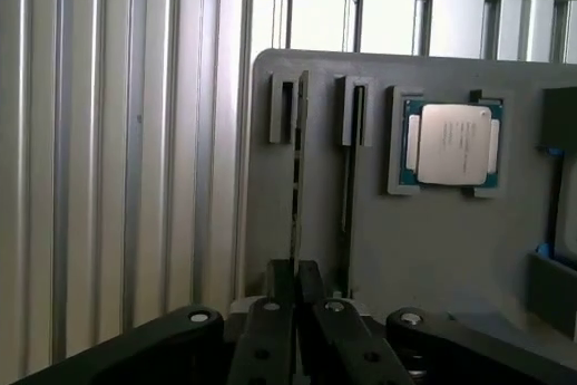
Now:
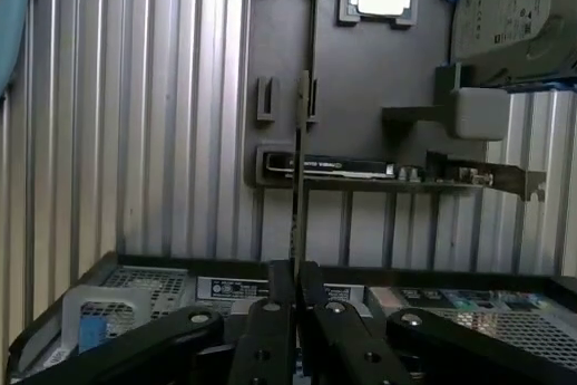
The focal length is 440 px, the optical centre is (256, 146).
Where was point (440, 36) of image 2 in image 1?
[537, 206]
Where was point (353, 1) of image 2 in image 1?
[410, 164]
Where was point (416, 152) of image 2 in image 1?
hidden
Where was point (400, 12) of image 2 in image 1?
[481, 181]
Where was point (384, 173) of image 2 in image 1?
out of view
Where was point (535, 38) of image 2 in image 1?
out of view
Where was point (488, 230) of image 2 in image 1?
out of view
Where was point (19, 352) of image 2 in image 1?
out of view
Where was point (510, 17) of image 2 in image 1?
out of view
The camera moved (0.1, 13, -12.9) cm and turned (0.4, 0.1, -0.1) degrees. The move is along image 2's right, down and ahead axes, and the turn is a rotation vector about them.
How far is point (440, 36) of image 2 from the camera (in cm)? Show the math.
Same point in image 1: (537, 206)
Lens distortion: small
With the camera's turn undone = (537, 206) rotated by (-0.4, -0.1, 0.1) degrees = (536, 210)
Shift in y = 210 - 36 = 174 px
Pixels from centre = 210 - 146 = 64 px
Depth = (focal length · move down - pixels from centre · move ahead) / shift = (440 · 13 - 64 · (-12.9)) / 174 = (5720 - (-825.6)) / 174 = 6545.6 / 174 = 37.6 cm
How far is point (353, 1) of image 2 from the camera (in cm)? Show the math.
Same point in image 1: (410, 164)
Lens distortion: small
With the camera's turn undone = (410, 164) rotated by (-0.4, -0.1, 0.1) degrees = (409, 167)
Shift in y = 167 - 1 = 166 px
Pixels from centre = 167 - 146 = 21 px
Depth = (focal length · move down - pixels from centre · move ahead) / shift = (440 · 13 - 21 · (-12.9)) / 166 = (5720 - (-270.9)) / 166 = 5990.9 / 166 = 36.1 cm
